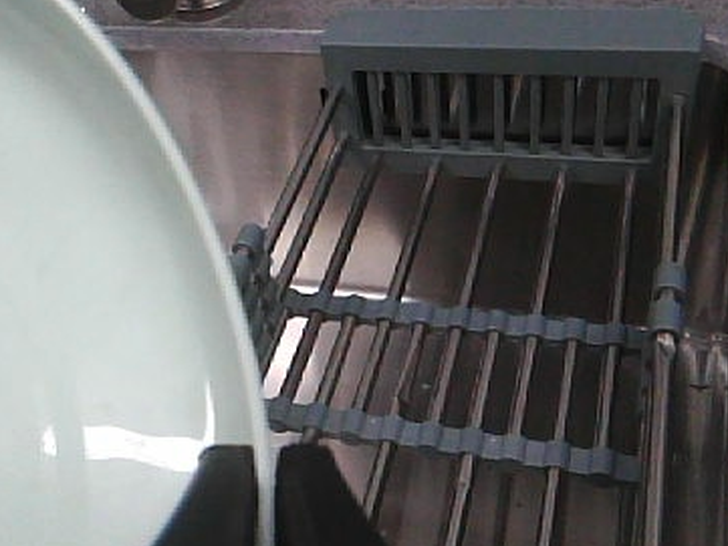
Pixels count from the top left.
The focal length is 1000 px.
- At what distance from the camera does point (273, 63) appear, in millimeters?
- 581 mm
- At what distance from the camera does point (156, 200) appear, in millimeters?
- 133 mm
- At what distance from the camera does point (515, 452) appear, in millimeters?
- 411 mm
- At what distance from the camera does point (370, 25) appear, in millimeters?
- 515 mm
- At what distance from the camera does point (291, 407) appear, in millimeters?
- 452 mm
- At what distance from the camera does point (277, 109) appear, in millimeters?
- 594 mm
